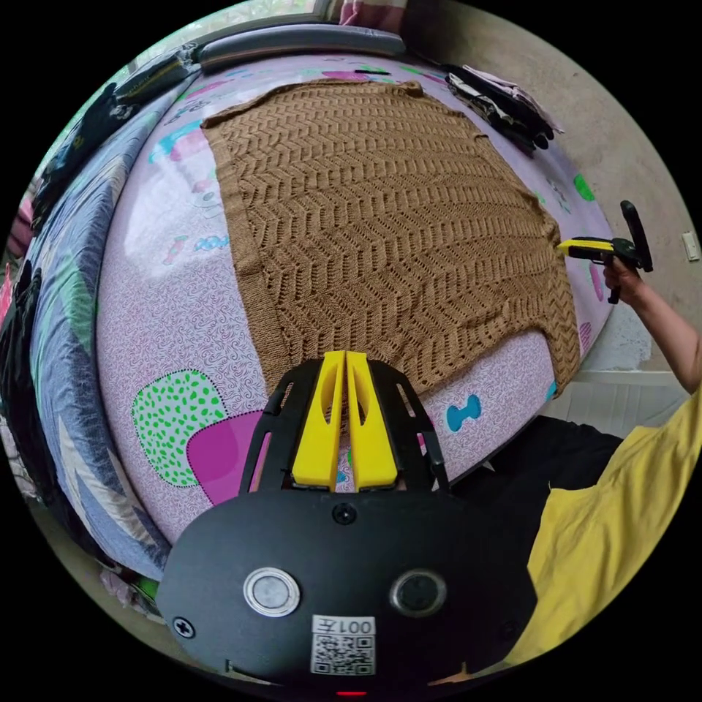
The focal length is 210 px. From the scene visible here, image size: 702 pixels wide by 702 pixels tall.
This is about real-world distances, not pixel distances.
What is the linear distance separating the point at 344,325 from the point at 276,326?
6.1 centimetres

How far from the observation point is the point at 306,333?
178 mm

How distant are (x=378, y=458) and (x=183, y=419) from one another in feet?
0.697

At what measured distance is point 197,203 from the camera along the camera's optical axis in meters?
0.176

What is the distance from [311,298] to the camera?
181 millimetres

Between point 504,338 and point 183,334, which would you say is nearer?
point 183,334

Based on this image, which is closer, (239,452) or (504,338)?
(239,452)

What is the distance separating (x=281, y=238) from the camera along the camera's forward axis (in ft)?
0.586

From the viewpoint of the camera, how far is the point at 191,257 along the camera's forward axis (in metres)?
0.174

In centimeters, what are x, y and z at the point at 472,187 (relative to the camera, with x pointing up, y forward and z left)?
(26.2, 22.2, -18.3)

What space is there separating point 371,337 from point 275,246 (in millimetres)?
131

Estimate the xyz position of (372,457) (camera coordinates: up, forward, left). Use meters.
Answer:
(-0.036, 0.068, -0.007)

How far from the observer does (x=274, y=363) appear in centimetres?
17.3

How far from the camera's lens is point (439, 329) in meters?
0.199

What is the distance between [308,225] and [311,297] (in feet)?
0.266

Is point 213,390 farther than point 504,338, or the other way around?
point 504,338

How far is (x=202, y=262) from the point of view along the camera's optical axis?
0.578 feet

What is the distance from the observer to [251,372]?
17.9 cm

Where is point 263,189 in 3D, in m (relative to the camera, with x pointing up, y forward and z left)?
(0.195, 0.178, 0.106)

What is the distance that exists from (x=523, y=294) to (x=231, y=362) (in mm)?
371

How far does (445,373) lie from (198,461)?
0.277 metres
